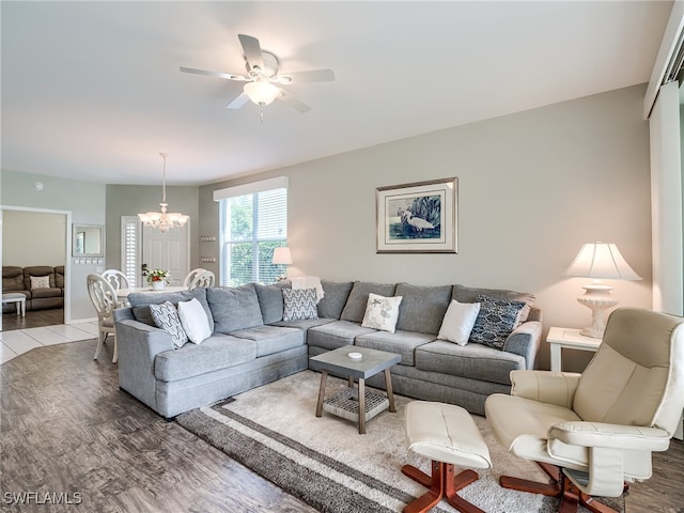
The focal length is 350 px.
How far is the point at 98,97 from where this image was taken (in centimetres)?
305

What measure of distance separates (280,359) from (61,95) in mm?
3083

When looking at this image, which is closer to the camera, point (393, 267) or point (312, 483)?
point (312, 483)

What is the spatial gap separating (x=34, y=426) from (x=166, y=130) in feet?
9.74

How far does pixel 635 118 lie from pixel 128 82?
4.15m

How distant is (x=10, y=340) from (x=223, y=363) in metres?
4.48

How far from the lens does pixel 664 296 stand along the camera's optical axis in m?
2.42

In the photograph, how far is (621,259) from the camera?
8.80 feet

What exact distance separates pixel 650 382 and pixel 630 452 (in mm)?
318

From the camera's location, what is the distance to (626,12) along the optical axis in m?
2.02

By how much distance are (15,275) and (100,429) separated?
7816 mm

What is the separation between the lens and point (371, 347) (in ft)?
10.9

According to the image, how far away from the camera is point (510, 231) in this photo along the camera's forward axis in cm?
351

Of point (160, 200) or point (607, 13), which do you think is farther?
point (160, 200)

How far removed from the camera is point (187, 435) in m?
2.46

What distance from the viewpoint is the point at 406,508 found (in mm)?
1706

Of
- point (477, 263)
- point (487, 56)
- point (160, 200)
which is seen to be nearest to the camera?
point (487, 56)

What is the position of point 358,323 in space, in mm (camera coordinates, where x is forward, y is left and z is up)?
(4125, -196, -790)

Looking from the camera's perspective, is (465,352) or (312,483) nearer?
(312,483)

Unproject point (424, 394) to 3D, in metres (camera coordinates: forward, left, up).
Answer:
(3.01, -0.71, -1.19)

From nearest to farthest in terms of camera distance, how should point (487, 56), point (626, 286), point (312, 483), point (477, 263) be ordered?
point (312, 483) < point (487, 56) < point (626, 286) < point (477, 263)

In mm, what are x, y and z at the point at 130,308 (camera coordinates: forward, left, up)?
(3285, 1988, -488)

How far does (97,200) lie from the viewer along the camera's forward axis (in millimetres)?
6789
